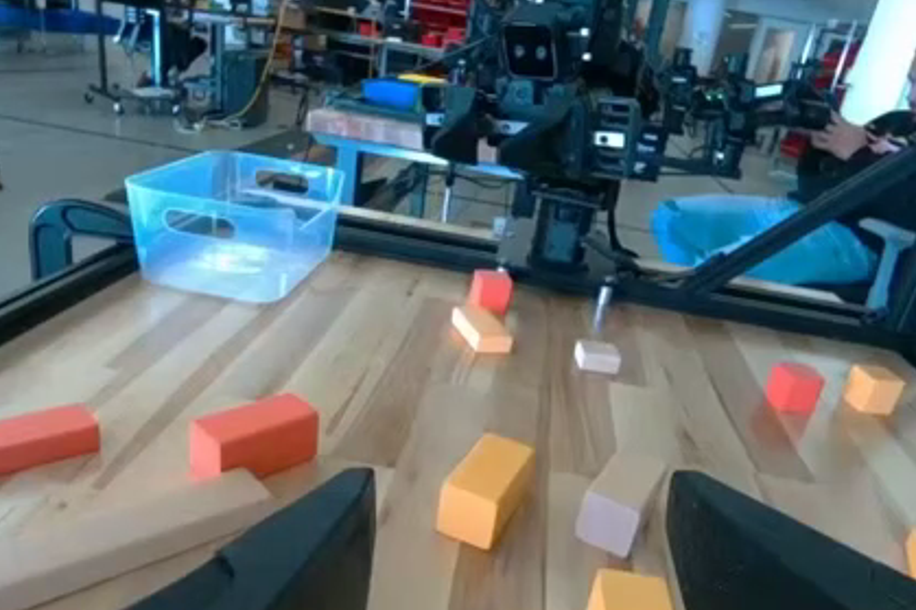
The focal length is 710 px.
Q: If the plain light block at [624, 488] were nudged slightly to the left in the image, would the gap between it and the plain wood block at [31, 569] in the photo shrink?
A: yes
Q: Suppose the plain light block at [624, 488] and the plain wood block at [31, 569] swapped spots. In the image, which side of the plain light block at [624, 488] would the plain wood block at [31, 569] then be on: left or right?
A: right
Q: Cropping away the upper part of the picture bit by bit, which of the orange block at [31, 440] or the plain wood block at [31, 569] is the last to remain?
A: the plain wood block
